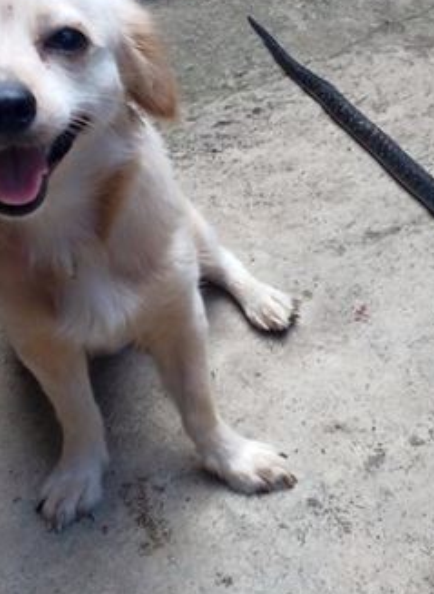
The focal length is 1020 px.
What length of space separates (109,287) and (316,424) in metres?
0.51

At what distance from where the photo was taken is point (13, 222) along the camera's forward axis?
1543 mm

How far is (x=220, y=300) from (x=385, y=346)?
36 cm

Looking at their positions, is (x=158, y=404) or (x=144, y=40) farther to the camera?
(x=158, y=404)

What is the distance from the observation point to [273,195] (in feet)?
7.80

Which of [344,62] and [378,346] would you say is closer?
[378,346]

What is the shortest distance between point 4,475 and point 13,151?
67cm

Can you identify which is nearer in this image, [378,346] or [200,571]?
[200,571]

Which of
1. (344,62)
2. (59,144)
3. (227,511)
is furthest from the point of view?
(344,62)

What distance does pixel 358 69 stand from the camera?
2.71m

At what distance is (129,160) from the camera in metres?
1.56

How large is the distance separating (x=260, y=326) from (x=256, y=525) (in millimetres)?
462

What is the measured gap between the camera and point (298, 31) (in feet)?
9.49

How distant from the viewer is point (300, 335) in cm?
203

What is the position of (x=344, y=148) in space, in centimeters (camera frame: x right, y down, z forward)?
(31, -36, 247)

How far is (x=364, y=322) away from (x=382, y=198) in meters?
0.41

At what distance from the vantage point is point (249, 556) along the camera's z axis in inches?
65.1

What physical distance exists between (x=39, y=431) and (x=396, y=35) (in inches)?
62.3

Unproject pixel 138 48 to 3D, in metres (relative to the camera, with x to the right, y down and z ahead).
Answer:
(-0.12, -0.38, 1.60)

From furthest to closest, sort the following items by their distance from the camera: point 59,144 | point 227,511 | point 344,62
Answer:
point 344,62 > point 227,511 > point 59,144

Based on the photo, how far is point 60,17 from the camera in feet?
4.80

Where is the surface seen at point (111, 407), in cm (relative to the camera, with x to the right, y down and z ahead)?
(-20, 21, 196)

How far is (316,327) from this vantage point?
203cm
